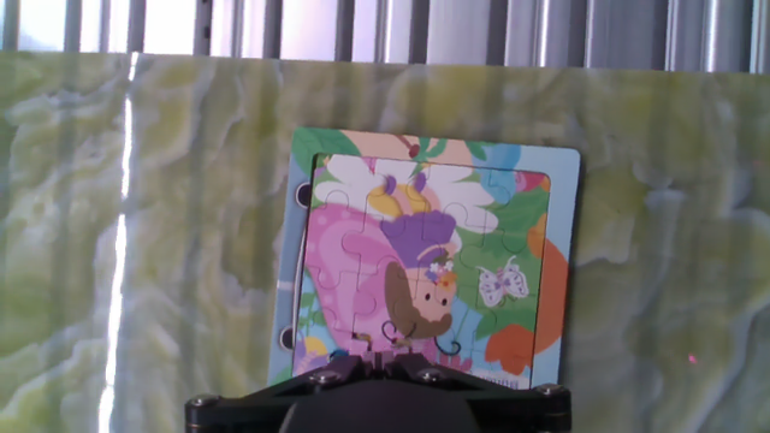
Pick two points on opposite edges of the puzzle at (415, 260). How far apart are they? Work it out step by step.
Actual size ≈ 14.1 cm
Edges: (293, 251), (565, 272)
Apparent size = √((565 - 293)² + (272 - 251)²) = 273 px
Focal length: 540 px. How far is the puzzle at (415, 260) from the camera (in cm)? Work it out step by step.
Depth = focal length · actual size / apparent size = 540 · 14.1 / 273 = 27.9 cm
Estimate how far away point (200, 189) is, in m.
0.30
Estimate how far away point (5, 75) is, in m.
0.32
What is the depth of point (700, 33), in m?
0.27
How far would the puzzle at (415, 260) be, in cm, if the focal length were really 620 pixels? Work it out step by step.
Depth = focal length · actual size / apparent size = 620 · 14.1 / 273 = 32.0 cm
